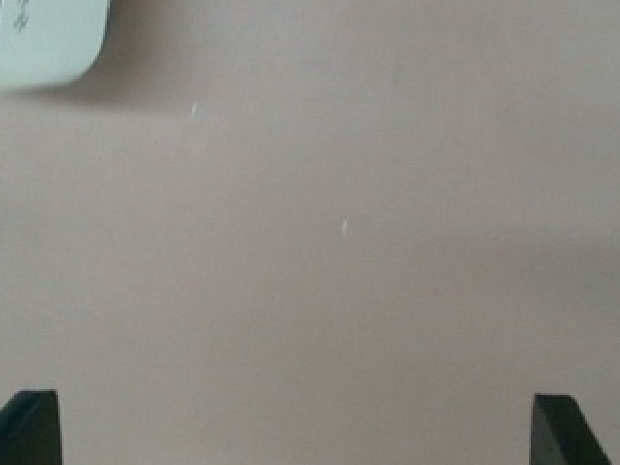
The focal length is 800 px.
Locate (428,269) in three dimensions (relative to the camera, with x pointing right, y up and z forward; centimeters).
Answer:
(8.8, -2.6, 59.3)

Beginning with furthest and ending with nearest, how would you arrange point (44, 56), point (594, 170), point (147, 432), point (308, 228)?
point (147, 432) → point (308, 228) → point (594, 170) → point (44, 56)

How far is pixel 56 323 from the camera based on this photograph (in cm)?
64.4

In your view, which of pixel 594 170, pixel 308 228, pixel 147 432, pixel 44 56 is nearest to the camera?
pixel 44 56

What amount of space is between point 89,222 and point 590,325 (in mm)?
381

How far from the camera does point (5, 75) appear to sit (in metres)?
0.465

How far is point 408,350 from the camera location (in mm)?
609

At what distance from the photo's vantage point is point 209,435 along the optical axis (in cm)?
64.7

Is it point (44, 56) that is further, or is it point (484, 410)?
point (484, 410)

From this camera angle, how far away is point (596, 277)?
577 millimetres

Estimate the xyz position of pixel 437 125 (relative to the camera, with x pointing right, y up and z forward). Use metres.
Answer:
(0.091, 0.077, 0.568)

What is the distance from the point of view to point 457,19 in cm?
55.0

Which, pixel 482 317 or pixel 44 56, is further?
pixel 482 317

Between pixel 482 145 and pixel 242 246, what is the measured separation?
19.2 centimetres

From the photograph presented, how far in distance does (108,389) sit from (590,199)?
39.4 cm

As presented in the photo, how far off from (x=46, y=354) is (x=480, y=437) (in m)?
0.341

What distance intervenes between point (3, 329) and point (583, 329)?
445 millimetres

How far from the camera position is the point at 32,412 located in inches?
5.84

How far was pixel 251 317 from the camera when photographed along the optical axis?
620 mm

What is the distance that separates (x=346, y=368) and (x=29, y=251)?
0.852ft

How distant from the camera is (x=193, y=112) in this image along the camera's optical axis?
23.25 inches

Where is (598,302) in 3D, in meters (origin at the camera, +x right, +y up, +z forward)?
(0.209, -0.051, 0.581)

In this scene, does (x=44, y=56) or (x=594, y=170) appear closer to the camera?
(x=44, y=56)
